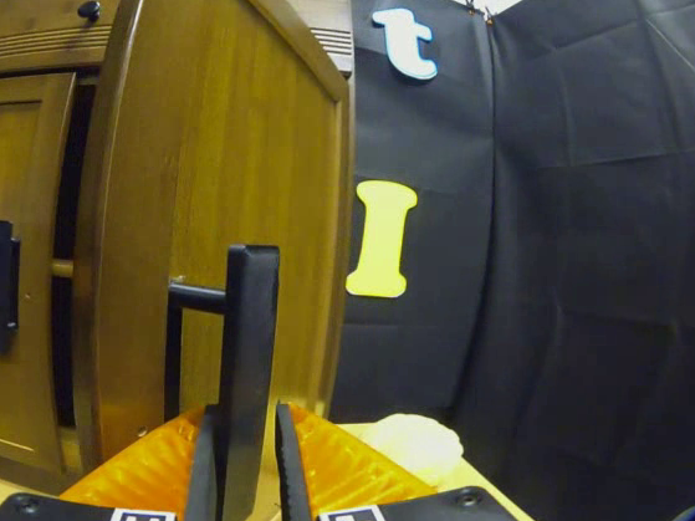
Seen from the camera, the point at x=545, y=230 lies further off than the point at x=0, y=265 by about 0.71 m.
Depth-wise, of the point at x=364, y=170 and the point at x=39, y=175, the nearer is the point at x=39, y=175.
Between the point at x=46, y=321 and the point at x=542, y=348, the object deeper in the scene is the point at x=542, y=348.
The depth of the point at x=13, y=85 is 0.27 m.
